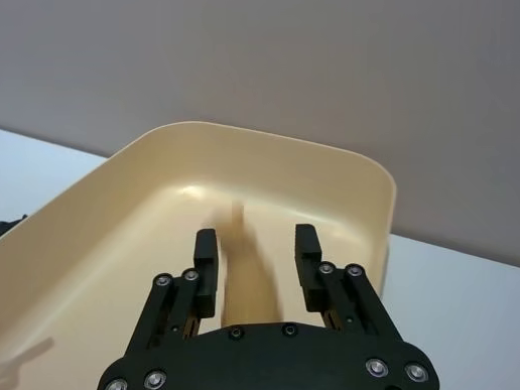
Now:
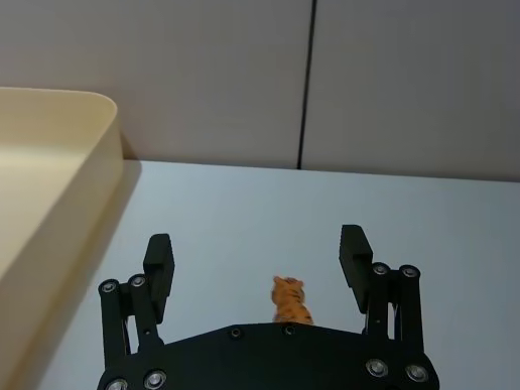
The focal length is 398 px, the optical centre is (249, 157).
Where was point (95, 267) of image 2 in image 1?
hidden
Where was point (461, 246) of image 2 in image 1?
out of view
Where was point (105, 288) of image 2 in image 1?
on the gripper
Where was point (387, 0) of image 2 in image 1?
out of view
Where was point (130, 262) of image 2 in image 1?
hidden
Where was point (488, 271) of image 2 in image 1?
out of view
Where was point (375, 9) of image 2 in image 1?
out of view
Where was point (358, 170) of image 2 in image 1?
out of view
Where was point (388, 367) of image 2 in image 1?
on the gripper
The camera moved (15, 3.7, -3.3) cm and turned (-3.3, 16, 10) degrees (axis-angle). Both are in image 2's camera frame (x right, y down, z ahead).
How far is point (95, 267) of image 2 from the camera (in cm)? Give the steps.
In image 1: hidden, so can't triangulate
Depth ~ 33.0 cm
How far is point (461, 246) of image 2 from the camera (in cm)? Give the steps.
In image 1: out of view, so can't triangulate
Depth ~ 36.1 cm
